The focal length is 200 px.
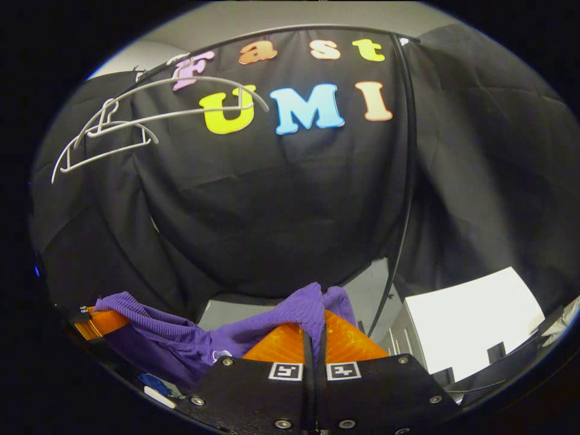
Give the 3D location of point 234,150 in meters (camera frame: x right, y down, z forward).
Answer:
(-0.294, -0.385, 0.914)

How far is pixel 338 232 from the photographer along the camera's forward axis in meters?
1.058

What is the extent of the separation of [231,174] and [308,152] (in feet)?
1.357

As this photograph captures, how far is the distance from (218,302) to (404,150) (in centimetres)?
159.2

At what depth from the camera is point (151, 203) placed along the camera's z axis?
93.9 centimetres

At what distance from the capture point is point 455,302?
0.322m

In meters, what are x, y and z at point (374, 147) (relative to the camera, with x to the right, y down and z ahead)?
(0.444, -0.437, 0.908)

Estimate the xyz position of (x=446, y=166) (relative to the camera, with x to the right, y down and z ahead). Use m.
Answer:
(0.703, -0.277, 0.646)

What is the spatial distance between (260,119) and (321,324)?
1.009m

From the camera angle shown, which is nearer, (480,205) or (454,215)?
(480,205)

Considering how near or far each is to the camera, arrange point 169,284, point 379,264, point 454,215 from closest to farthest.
point 454,215 < point 169,284 < point 379,264

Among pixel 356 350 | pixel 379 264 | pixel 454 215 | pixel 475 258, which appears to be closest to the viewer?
pixel 356 350

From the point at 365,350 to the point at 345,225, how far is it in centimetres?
101.8

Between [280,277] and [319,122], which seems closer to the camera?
[319,122]

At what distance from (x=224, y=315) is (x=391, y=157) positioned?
1493 millimetres

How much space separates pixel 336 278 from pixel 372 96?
1.239m

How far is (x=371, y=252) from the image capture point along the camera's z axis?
116.1cm

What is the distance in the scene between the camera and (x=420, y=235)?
0.962m

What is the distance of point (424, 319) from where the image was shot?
328 millimetres

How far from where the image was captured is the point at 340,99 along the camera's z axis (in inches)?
32.42

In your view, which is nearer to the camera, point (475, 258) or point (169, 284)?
point (475, 258)

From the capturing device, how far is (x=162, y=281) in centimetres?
91.0

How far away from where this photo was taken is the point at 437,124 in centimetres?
63.6
